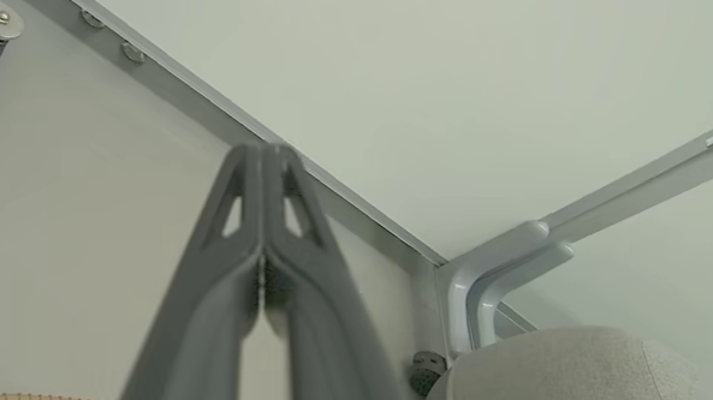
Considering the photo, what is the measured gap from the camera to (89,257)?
1.987 feet

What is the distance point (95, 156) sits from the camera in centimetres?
68.3

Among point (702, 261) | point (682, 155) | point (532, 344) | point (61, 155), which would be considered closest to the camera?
point (61, 155)

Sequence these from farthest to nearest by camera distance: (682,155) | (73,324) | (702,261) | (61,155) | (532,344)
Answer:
1. (702,261)
2. (682,155)
3. (532,344)
4. (61,155)
5. (73,324)

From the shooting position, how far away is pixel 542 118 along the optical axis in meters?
0.826

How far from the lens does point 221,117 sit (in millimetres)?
911

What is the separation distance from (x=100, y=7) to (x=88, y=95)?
116mm

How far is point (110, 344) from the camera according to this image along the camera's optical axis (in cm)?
57.4

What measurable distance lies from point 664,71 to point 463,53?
0.790ft

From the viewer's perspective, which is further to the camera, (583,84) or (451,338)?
(451,338)

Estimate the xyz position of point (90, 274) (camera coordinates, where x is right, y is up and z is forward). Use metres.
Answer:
(-0.285, -0.082, 0.597)

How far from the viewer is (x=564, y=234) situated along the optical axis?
3.209 ft

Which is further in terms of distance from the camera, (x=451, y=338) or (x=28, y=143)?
(x=451, y=338)

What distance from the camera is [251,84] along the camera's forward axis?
786mm

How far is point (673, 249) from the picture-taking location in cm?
99.6

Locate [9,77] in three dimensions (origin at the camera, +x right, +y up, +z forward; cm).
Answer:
(-41.6, 14.8, 63.9)

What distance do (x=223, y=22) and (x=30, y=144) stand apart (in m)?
0.282

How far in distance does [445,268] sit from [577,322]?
0.282m

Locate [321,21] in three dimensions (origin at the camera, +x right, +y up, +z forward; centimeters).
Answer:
(-4.3, 22.3, 72.4)

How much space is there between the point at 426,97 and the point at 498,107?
0.309ft

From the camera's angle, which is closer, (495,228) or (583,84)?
(583,84)

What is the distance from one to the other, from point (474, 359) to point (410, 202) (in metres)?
0.257

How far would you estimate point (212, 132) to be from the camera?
2.864ft
